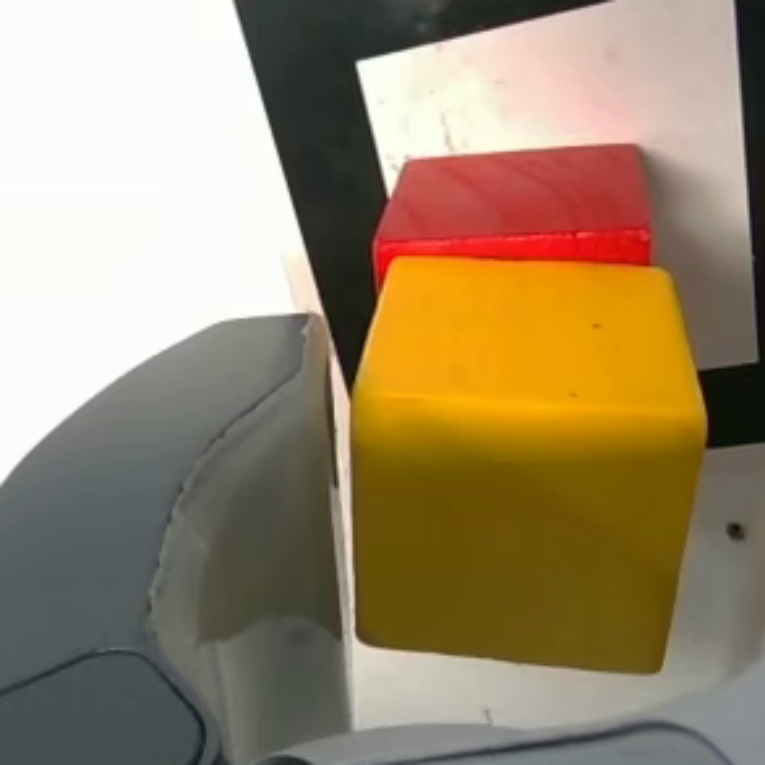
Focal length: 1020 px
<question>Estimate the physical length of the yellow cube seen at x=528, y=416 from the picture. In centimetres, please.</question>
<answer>~5.4 cm.</answer>
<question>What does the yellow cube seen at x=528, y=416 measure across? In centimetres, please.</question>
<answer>~3.8 cm.</answer>
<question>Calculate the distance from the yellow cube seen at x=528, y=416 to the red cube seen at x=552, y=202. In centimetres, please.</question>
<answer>~5.6 cm.</answer>
